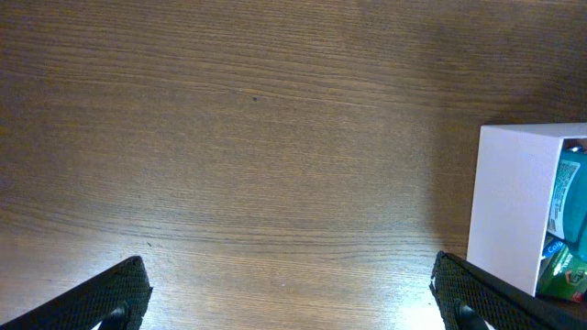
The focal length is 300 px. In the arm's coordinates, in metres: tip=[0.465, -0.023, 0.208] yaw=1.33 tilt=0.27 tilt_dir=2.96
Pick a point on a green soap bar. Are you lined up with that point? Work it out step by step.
Green soap bar: pixel (563, 278)
Spot straight below the gripper: (297, 159)
Gap right in the picture ≈ 0.271 m
Gap up in the picture ≈ -0.114 m
Picture right, in the arm's axes = (cos(yaw), sin(yaw)) = (cos(1.33), sin(1.33)) = (0.238, 0.971)
Picture up, in the arm's axes = (-sin(yaw), cos(yaw)) = (-0.971, 0.238)
Move = gap right × picture right + gap up × picture up = 0.271 × (0.238, 0.971) + (-0.114) × (-0.971, 0.238) = (0.175, 0.236) m
New position = tip + move = (0.465, -0.023) + (0.175, 0.236) = (0.640, 0.213) m
Length of the move = √(0.175² + 0.236²) = 0.294 m
Lined up (within 0.02 m)? 0.294 ≥ 0.02, so no
